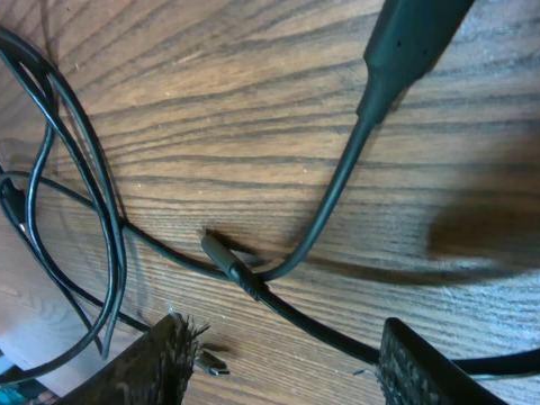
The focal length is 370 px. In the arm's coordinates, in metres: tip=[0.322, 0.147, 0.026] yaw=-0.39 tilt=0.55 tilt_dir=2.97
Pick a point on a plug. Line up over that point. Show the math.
Plug: pixel (417, 23)
Spot straight below the gripper: (347, 255)
Error right in the image ≈ 0.014 m
Error up in the image ≈ 0.072 m
Image right, in the arm's axes = (cos(yaw), sin(yaw)) = (cos(-0.39), sin(-0.39)) = (0.925, -0.380)
Image up, in the arm's axes = (-sin(yaw), cos(yaw)) = (0.380, 0.925)
Move = error right × image right + error up × image up = 0.014 × (0.925, -0.380) + 0.072 × (0.380, 0.925) = (0.040, 0.061) m
Target = tip + move = (0.322, 0.147) + (0.040, 0.061) = (0.362, 0.208) m
Distance to move = √(0.040² + 0.061²) = 0.073 m
Lined up before the move (within 0.02 m)? 0.073 ≥ 0.02, so no
